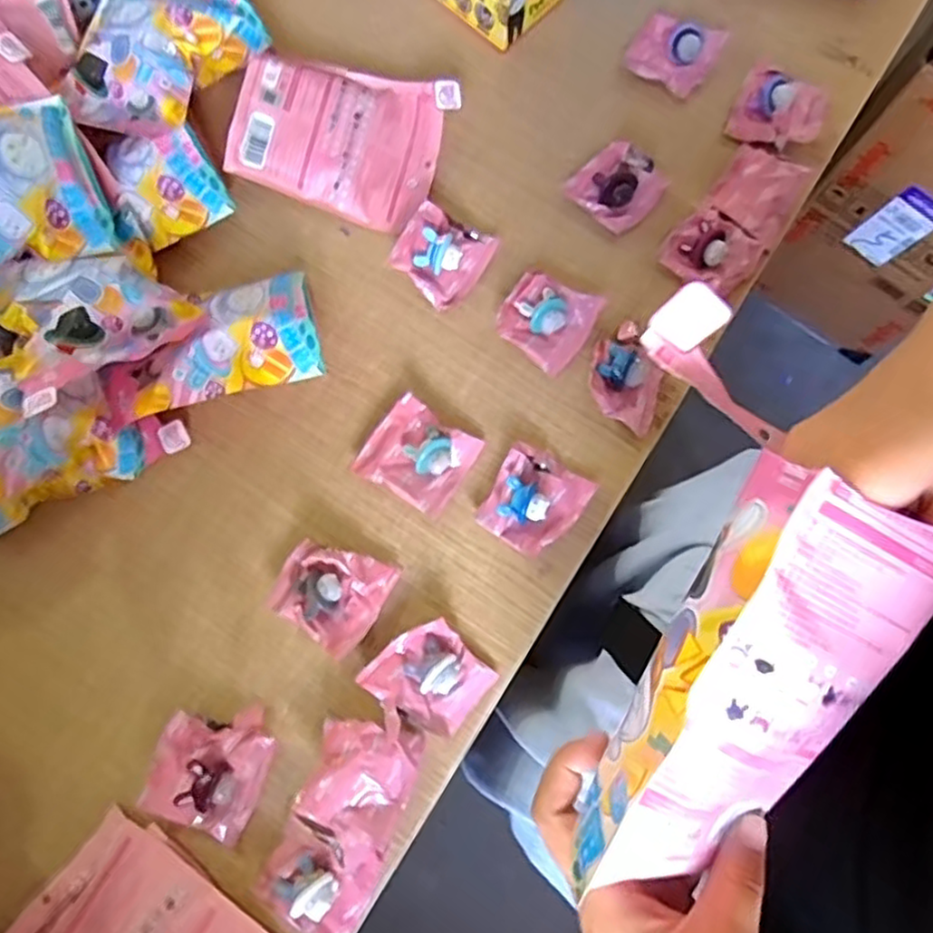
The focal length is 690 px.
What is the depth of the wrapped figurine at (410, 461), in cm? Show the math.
Endpoints: (375, 428), (459, 484)
Actual size ≈ 7.9 cm
Size in pixels = √((459 - 375)² + (484 - 428)²) = 101 px
Depth = focal length · actual size / size in pixels = 690 · 7.9 / 101 = 54.0 cm
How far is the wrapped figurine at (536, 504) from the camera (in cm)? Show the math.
Endpoints: (558, 462), (507, 544)
Actual size ≈ 7.5 cm
Size in pixels = √((558 - 507)² + (544 - 462)²) = 97 px
Depth = focal length · actual size / size in pixels = 690 · 7.5 / 97 = 53.4 cm
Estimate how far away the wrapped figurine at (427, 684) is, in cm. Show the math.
Endpoints: (389, 642), (465, 719)
Actual size ≈ 7.9 cm
Size in pixels = √((465 - 389)² + (719 - 642)²) = 108 px
Depth = focal length · actual size / size in pixels = 690 · 7.9 / 108 = 50.5 cm
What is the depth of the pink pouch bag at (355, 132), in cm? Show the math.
Endpoints: (235, 103), (436, 161)
Actual size ≈ 17.7 cm
Size in pixels = √((436 - 235)² + (161 - 103)²) = 209 px
Depth = focal length · actual size / size in pixels = 690 · 17.7 / 209 = 58.4 cm
